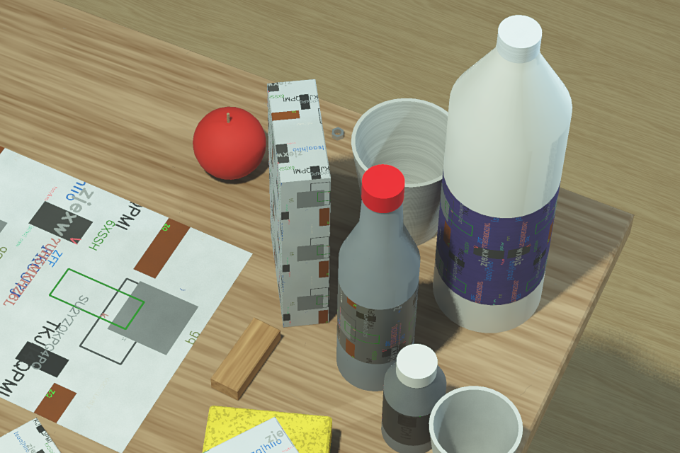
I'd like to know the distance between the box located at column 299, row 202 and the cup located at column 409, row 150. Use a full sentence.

Measured point to point, the box located at column 299, row 202 and the cup located at column 409, row 150 are 21 cm apart.

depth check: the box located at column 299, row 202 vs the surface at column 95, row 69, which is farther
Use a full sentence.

From the camera's viewpoint, the farther of the box located at column 299, row 202 and the surface at column 95, row 69 is the surface at column 95, row 69.

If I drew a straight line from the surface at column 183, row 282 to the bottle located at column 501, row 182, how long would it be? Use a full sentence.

As the crow flies, the surface at column 183, row 282 to the bottle located at column 501, row 182 is 31 cm.

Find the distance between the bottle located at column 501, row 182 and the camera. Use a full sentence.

From the look of it, the bottle located at column 501, row 182 is 145 cm from the camera.

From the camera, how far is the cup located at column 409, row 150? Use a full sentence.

Relative to the camera, the cup located at column 409, row 150 sits at a depth of 165 cm.

